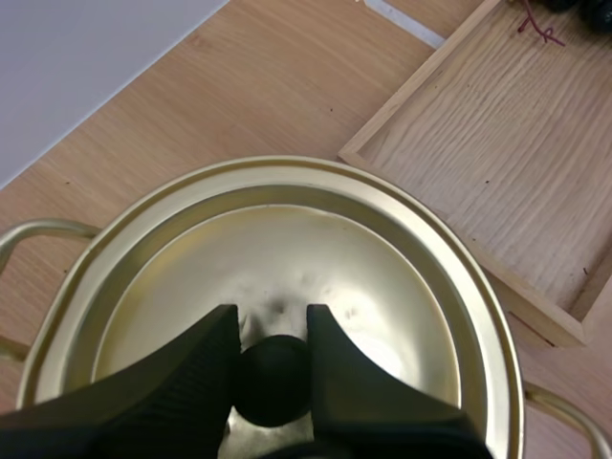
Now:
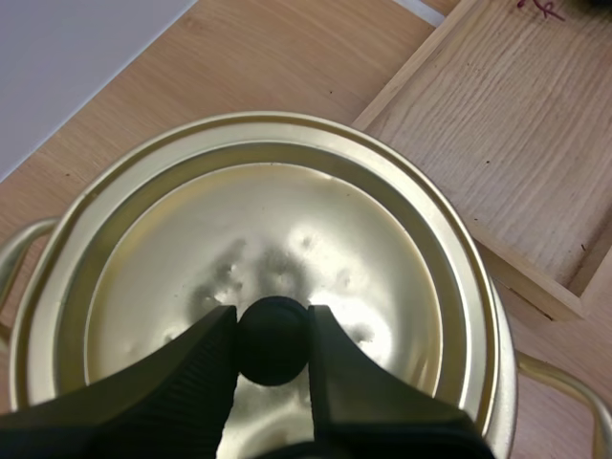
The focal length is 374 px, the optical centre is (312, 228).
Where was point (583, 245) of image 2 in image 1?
[585, 269]
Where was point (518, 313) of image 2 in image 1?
[518, 337]
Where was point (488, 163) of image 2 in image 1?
[487, 183]
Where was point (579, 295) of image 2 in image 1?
[580, 320]
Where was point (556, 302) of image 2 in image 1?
[556, 327]
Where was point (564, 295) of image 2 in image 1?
[566, 321]
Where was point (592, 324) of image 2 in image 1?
[595, 352]
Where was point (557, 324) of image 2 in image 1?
[559, 351]
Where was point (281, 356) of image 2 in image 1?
moved
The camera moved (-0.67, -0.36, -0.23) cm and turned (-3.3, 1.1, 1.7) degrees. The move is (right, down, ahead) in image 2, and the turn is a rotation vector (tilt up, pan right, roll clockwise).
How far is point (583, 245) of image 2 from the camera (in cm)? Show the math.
Same point in image 1: (585, 269)
Lens distortion: small
With the camera's turn undone = (585, 269) rotated by (3.3, -1.1, -1.7) degrees = (574, 239)
Shift in x = 574 − 583 = -9 px, too small to triangulate
Depth ≈ 21.4 cm
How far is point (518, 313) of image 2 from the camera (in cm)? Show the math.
Same point in image 1: (518, 337)
Lens distortion: small
With the camera's turn undone = (518, 337) rotated by (3.3, -1.1, -1.7) degrees = (509, 307)
Shift in x = 509 − 518 = -9 px, too small to triangulate
Depth ≈ 21.2 cm
